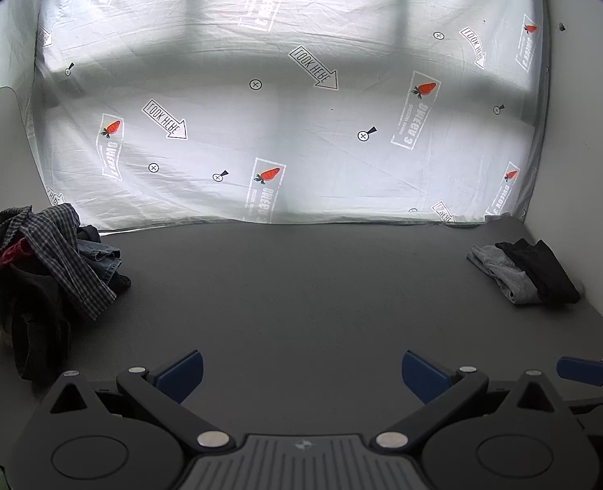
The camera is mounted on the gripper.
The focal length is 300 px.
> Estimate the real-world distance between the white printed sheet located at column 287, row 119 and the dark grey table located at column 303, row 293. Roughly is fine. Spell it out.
Four hundred thirty-seven millimetres
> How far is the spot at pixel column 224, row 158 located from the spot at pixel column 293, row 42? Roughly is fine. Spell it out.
Three hundred fifty-seven millimetres
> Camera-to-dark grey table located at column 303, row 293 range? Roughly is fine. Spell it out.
Six hundred three millimetres
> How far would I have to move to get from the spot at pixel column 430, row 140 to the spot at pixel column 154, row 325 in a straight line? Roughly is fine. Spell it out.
Eight hundred twenty-six millimetres
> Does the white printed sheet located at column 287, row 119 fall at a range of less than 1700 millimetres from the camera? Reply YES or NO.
YES
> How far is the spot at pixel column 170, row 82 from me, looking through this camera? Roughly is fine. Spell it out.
Six hundred forty-three millimetres
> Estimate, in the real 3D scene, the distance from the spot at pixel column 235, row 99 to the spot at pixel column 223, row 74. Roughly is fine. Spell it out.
Seventy-seven millimetres
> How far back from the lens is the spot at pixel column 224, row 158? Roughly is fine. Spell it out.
Seven hundred sixty-two millimetres
